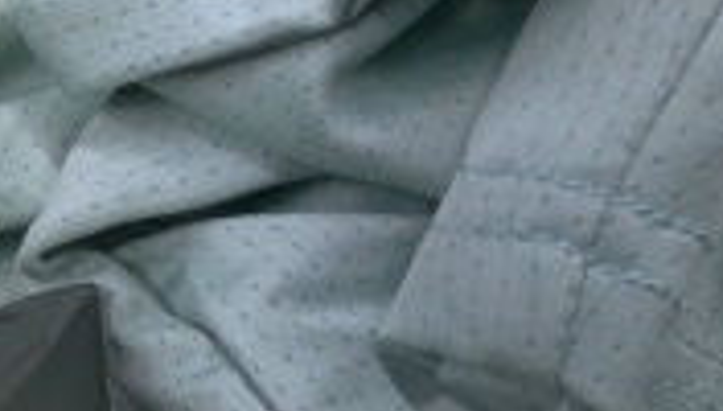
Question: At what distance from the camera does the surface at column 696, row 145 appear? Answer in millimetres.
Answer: Roughly 84 millimetres from the viewpoint.

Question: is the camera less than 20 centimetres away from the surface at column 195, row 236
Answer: yes

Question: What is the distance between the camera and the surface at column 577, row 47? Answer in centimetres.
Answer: That's 9.0 centimetres.

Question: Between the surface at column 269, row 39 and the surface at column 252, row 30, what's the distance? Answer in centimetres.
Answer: ~0.2 centimetres

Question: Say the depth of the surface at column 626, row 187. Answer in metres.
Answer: The surface at column 626, row 187 sits about 0.085 metres away.

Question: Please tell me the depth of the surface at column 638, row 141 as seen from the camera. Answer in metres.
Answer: Close to 0.085 metres.

